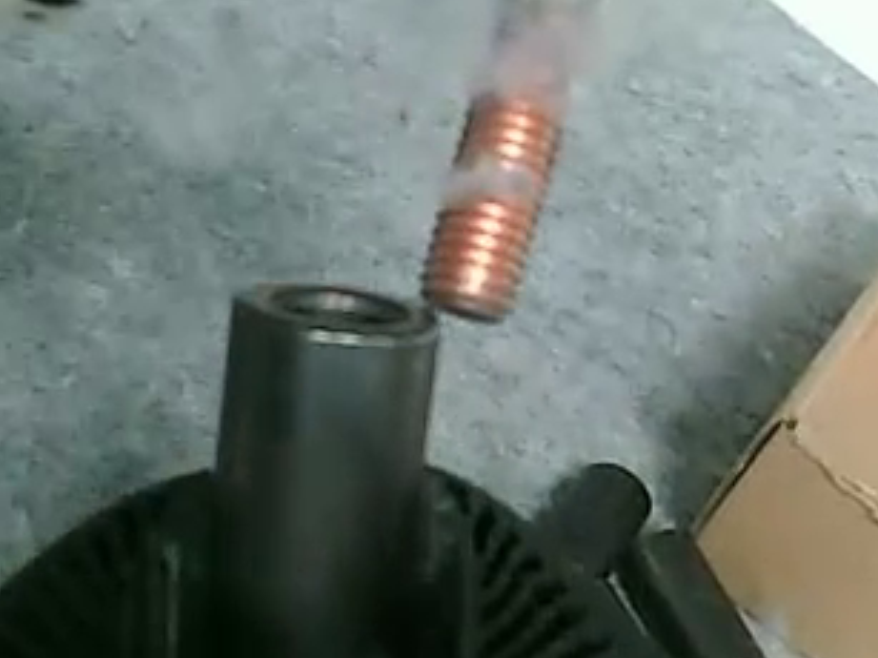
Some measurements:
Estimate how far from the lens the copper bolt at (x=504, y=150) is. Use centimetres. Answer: 12.3
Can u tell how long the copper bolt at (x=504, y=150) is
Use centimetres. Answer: 2.2
